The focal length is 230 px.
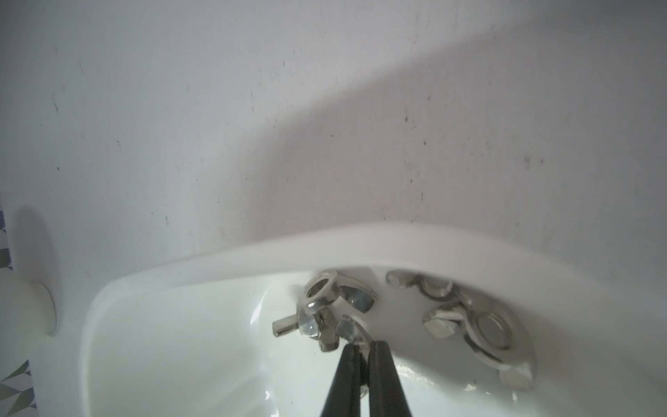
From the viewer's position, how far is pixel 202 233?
14.5cm

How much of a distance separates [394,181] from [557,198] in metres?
0.05

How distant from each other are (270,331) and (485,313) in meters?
0.10

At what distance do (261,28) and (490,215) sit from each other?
0.13 meters

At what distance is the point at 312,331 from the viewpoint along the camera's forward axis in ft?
0.34

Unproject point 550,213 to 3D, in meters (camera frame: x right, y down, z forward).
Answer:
(0.070, 0.000, 0.077)

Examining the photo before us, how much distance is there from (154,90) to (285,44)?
0.10 m

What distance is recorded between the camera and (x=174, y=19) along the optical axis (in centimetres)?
13.9

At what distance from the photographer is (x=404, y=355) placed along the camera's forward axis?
9.9cm

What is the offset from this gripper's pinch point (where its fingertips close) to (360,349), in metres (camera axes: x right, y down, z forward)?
(0.004, 0.002, 0.003)

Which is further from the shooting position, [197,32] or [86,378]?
[197,32]

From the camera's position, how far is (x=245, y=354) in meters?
0.12

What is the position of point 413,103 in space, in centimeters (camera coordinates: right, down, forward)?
(2.9, -4.0, 9.1)

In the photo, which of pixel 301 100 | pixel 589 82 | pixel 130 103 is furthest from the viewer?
pixel 130 103

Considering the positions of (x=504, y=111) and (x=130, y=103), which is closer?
(x=504, y=111)

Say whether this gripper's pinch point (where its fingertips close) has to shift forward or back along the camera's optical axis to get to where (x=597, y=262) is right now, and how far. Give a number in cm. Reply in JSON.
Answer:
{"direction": "back", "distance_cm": 2.2}

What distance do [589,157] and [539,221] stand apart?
2.2 centimetres

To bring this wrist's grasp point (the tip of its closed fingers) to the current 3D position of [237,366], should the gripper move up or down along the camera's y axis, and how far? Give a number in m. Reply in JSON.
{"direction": "down", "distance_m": 0.023}

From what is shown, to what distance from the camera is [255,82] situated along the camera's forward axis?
11.9cm

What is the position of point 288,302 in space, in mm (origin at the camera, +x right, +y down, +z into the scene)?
(-26, 43, 120)

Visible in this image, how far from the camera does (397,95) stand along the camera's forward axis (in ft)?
0.30

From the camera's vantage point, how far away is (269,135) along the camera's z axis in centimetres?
11.9

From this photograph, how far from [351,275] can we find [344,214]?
2.6cm

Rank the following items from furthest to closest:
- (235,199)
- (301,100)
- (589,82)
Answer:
1. (235,199)
2. (301,100)
3. (589,82)

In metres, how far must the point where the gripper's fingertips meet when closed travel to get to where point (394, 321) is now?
0.02

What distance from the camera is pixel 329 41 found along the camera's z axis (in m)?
0.10

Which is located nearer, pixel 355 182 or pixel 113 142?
pixel 355 182
